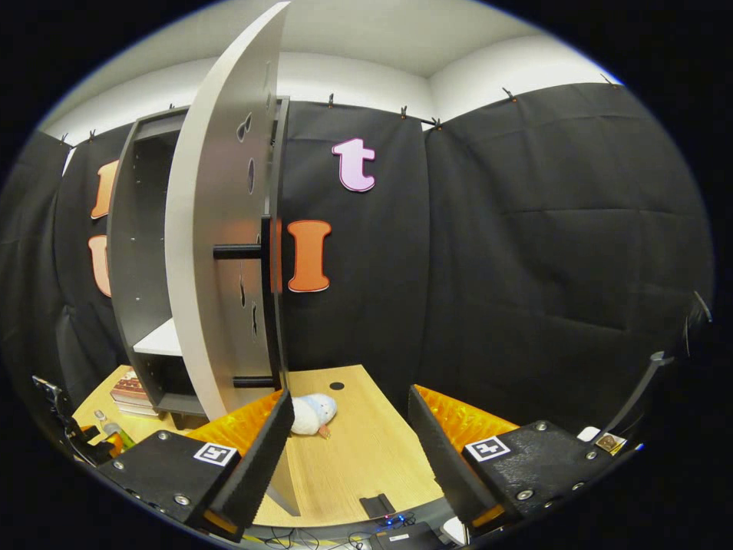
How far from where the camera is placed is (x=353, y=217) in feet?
1.41

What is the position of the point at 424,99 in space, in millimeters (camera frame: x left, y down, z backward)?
(-180, -573, -526)

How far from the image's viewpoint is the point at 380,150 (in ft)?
1.42

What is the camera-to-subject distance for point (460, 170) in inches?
17.04

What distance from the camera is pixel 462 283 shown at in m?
0.44

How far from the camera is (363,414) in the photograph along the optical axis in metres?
0.27

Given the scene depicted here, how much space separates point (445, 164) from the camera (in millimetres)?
463

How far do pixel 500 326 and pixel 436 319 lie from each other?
15.4cm

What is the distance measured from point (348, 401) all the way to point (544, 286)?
0.34 m

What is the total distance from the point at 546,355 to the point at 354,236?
0.39 meters

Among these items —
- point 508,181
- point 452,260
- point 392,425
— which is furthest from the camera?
point 452,260

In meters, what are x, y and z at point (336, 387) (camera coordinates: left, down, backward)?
(0.042, 0.191, -0.331)

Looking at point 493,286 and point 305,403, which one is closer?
point 305,403

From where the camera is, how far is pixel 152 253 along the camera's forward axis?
19.5cm

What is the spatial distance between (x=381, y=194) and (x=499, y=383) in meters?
0.45

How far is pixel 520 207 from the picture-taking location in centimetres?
31.8

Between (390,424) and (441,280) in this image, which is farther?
(441,280)

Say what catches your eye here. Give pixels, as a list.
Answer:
- handle (269, 307)
- cabinet door (222, 228)
